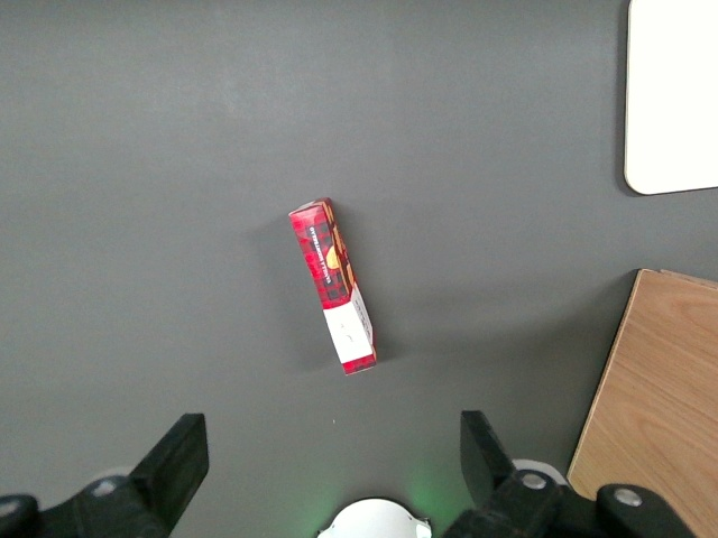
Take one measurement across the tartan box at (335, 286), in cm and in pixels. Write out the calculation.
Real size: about 22.1 cm
Endpoints: (308, 203), (362, 368)
Apparent size = sqrt((362 - 308)^2 + (368 - 203)^2) = 174 px
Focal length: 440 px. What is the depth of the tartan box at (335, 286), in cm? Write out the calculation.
Depth = focal length * real size / apparent size = 440 * 22.1 / 174 = 55.9 cm
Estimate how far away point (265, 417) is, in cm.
67.4
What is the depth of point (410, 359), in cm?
65.4
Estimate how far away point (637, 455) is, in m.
0.56
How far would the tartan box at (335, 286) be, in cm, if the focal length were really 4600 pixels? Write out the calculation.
Depth = focal length * real size / apparent size = 4600 * 22.1 / 174 = 584.3 cm
